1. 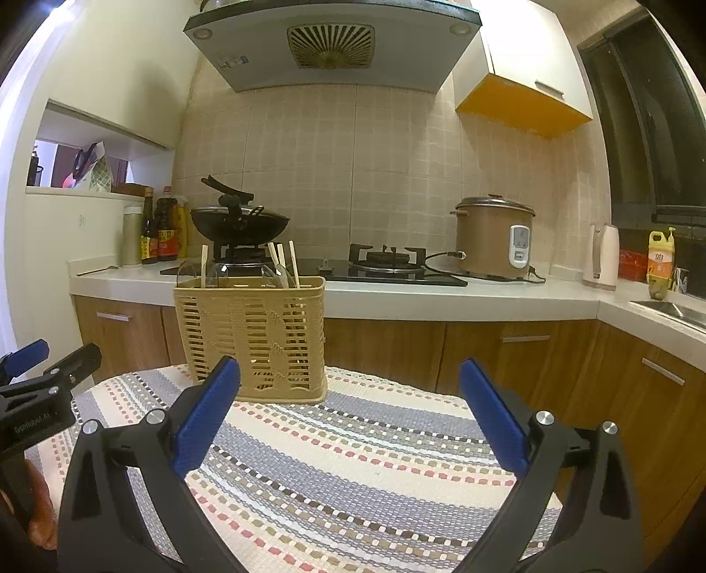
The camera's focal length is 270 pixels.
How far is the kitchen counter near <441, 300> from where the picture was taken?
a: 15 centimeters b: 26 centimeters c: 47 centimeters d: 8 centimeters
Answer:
c
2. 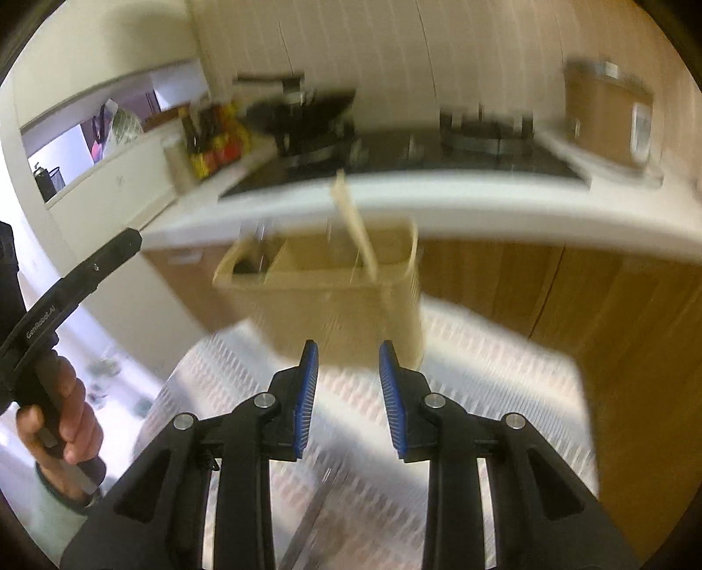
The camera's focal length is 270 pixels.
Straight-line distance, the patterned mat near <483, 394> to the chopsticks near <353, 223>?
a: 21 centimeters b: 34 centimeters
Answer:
a
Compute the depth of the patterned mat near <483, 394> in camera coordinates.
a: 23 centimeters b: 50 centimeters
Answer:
a
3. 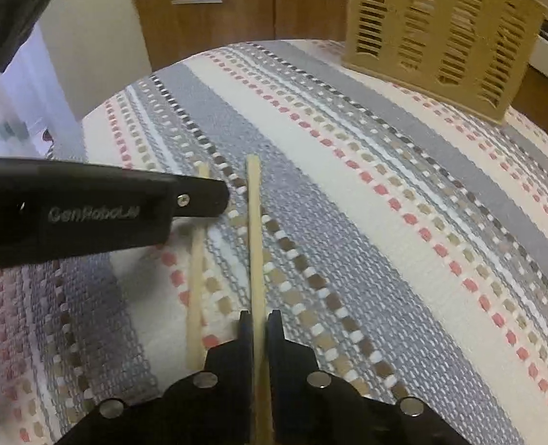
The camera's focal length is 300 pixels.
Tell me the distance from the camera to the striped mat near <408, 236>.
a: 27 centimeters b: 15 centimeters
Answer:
b
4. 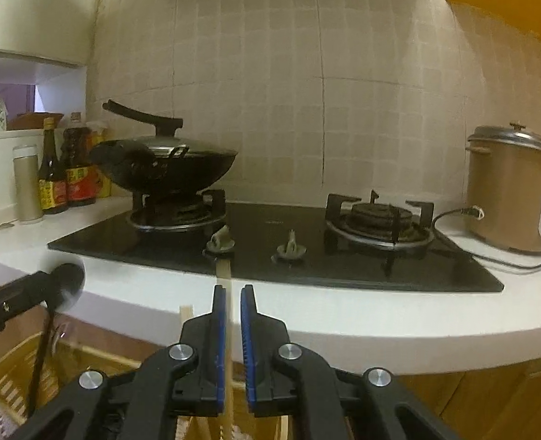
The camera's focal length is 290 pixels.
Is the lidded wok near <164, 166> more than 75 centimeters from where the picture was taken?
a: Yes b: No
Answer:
b
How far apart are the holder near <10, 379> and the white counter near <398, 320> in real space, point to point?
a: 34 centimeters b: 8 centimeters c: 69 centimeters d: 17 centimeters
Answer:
a
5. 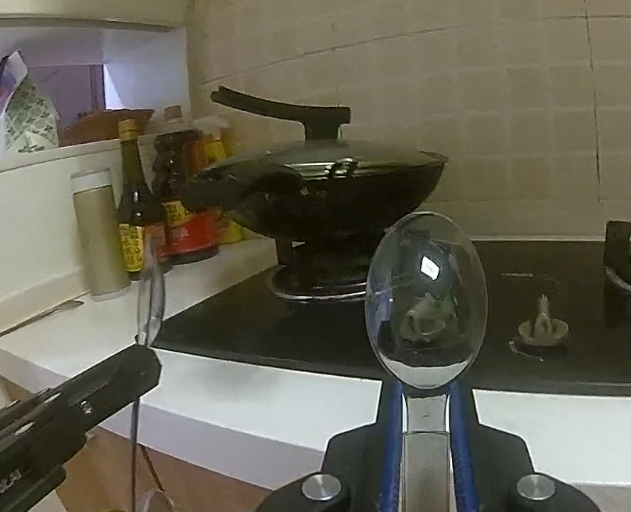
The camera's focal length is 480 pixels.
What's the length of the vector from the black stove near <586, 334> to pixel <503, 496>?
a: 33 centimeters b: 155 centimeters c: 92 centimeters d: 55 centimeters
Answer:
a
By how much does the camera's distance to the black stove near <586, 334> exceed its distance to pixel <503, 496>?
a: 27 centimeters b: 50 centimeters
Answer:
a
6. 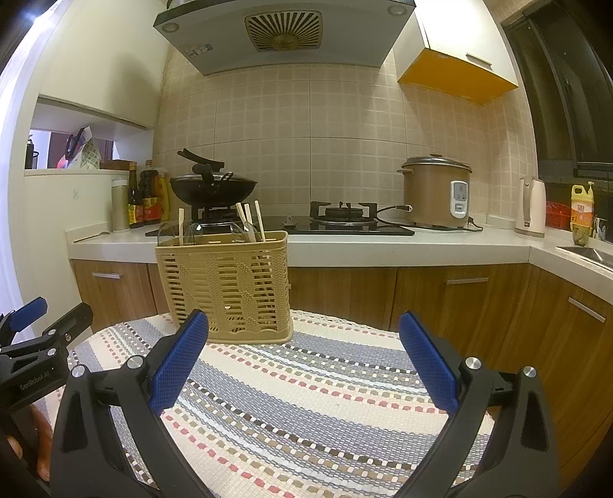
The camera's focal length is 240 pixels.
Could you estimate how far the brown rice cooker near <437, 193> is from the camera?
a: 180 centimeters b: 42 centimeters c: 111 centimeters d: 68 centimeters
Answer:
d
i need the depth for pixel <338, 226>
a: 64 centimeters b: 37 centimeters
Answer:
a
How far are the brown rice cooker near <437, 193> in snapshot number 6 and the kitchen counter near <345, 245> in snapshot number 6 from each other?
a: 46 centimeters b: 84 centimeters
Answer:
a
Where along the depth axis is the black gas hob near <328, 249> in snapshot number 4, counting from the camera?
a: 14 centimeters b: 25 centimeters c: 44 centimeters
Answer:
c
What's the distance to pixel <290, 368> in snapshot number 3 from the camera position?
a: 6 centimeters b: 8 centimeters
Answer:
b
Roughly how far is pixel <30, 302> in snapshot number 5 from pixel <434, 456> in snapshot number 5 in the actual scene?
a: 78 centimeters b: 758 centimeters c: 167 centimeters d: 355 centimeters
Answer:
a
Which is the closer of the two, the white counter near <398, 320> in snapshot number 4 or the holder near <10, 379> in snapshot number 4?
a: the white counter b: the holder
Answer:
b
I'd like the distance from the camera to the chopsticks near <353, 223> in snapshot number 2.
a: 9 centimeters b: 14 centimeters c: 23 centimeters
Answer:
c
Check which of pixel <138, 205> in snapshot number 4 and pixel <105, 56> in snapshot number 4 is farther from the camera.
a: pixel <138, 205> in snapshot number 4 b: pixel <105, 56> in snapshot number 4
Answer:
b
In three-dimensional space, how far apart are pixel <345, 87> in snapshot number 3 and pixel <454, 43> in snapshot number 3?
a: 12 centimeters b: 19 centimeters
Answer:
a
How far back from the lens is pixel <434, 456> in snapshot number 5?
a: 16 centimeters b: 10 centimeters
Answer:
b
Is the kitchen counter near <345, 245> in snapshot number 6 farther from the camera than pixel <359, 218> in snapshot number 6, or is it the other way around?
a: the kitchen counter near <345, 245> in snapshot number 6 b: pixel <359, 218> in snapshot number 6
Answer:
b
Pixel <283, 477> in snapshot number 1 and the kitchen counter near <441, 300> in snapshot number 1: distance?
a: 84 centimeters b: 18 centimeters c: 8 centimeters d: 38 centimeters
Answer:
d
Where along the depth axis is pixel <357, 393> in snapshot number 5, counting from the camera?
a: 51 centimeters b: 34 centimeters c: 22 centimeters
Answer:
b
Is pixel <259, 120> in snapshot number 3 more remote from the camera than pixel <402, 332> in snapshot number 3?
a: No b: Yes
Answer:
b
